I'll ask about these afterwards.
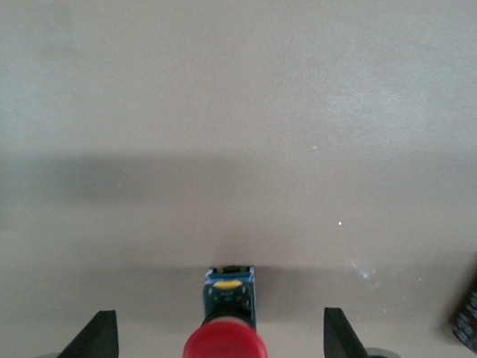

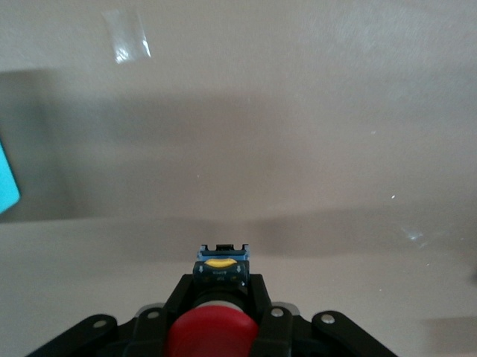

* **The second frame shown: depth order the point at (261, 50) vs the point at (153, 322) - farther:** The point at (261, 50).
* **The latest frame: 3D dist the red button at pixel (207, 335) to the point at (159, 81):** 158 mm.
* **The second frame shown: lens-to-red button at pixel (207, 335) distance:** 96 mm.
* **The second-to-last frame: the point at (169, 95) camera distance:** 213 mm.
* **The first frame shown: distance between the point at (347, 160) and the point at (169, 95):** 116 mm.
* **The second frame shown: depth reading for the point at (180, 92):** 193 mm.
